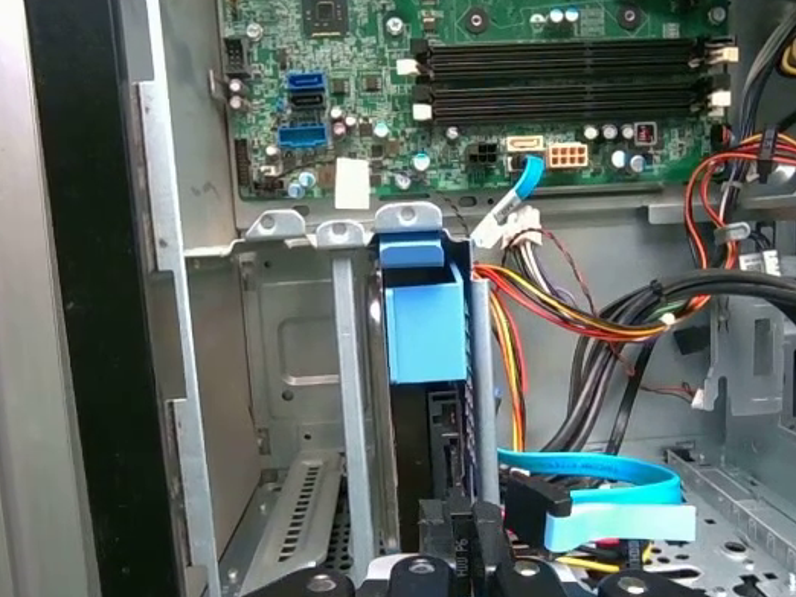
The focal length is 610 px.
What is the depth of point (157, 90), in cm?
14.6
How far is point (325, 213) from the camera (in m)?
0.308
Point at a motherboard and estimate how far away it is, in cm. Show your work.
Location: (432, 57)
Endpoints: (224, 63), (725, 63)
Size in the image = 725 - 224 = 501 px
Real size ≈ 24.3 cm
Distance = focal length × real size / size in the image = 610 × 24.3 / 501 = 29.6 cm
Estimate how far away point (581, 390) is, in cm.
27.5
